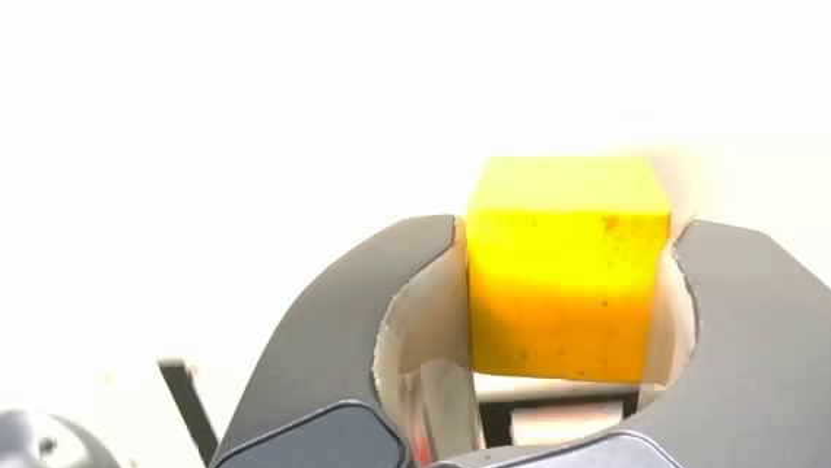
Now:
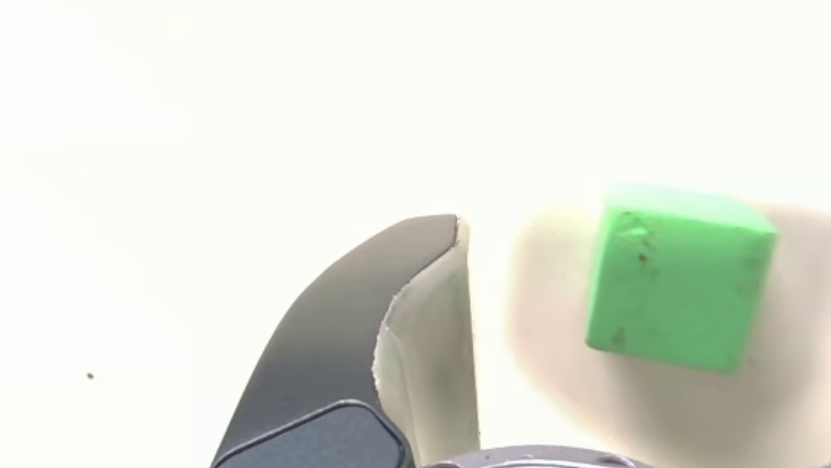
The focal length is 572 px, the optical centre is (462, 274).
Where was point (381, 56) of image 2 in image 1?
out of view
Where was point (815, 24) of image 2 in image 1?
out of view
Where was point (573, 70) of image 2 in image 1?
out of view
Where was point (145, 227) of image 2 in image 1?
out of view
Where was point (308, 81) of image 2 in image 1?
out of view
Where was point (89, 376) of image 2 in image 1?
out of view
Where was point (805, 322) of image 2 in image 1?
out of view
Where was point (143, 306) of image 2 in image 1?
out of view
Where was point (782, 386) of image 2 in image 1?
out of view
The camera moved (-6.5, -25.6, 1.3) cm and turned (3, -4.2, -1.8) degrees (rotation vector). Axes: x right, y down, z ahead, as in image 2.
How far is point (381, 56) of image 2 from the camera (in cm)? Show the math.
In image 1: out of view, so can't triangulate
Estimated depth ~ 18.0 cm
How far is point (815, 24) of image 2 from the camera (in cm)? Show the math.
In image 1: out of view, so can't triangulate
Estimated depth ~ 15.1 cm
